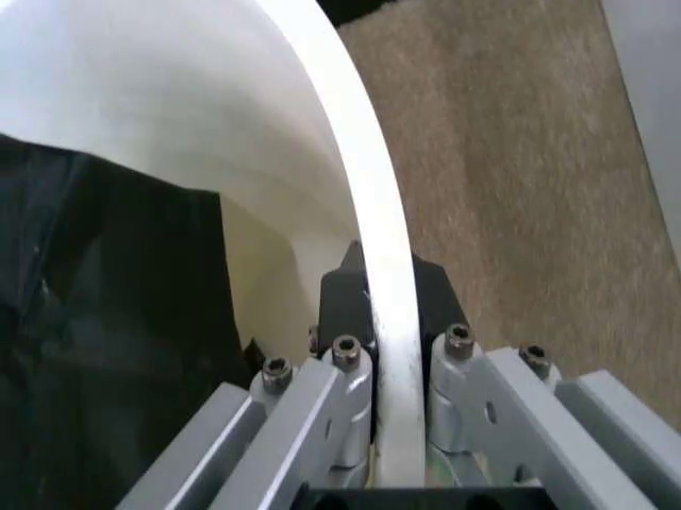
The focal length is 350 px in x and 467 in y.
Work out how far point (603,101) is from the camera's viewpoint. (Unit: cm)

31.4 cm

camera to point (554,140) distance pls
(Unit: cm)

32.0 cm

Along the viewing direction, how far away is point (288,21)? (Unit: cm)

11.8 cm

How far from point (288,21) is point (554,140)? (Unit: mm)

300 mm

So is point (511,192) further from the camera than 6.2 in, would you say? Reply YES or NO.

YES

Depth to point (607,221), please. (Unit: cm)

30.8 cm

